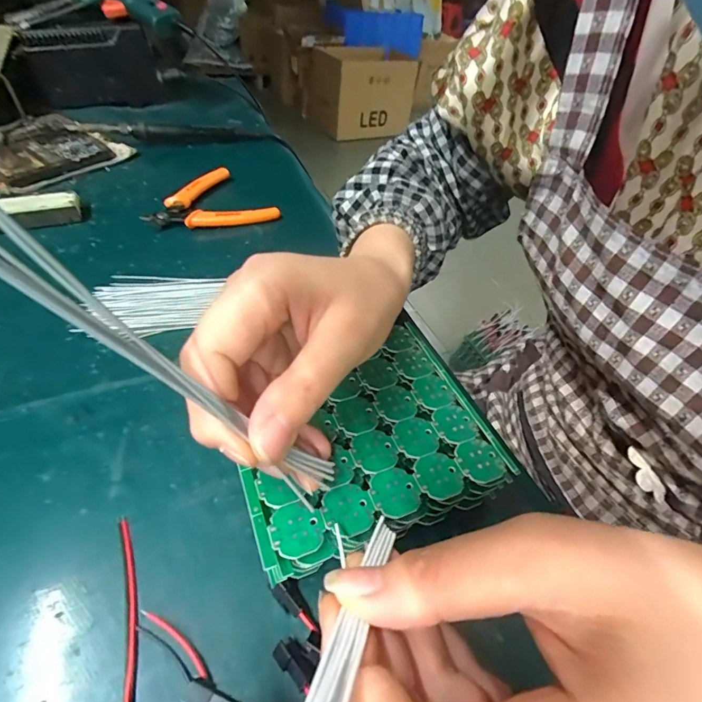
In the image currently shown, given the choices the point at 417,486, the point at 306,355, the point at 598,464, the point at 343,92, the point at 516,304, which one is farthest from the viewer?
the point at 343,92

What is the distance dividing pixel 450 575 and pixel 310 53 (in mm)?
2633

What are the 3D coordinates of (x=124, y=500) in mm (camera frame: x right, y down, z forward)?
(-116, 77, 212)

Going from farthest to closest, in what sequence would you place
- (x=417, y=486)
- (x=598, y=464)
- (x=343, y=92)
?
(x=343, y=92)
(x=598, y=464)
(x=417, y=486)

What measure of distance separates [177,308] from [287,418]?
0.201 meters

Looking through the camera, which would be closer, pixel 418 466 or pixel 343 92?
pixel 418 466

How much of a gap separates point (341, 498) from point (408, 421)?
53mm

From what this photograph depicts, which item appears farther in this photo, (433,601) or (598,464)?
(598,464)

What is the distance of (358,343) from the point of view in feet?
0.566

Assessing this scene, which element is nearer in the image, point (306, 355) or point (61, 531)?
point (306, 355)

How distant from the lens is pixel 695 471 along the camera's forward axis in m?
0.206

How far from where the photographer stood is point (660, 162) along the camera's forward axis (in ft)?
0.658

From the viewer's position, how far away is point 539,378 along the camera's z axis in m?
0.376

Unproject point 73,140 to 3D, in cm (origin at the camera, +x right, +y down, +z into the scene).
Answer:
(-31.2, -23.7, 46.7)

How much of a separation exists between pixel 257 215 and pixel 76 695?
358 millimetres

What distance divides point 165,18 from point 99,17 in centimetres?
10.3

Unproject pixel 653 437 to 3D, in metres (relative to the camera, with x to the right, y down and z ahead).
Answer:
(0.168, 0.048, 0.232)

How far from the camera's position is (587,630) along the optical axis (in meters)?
0.099

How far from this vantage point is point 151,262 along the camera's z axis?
0.353m

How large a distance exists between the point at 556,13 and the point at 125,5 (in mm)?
567

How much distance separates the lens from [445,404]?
22.1cm

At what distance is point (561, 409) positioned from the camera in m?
0.319

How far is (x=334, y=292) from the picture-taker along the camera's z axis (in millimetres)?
174
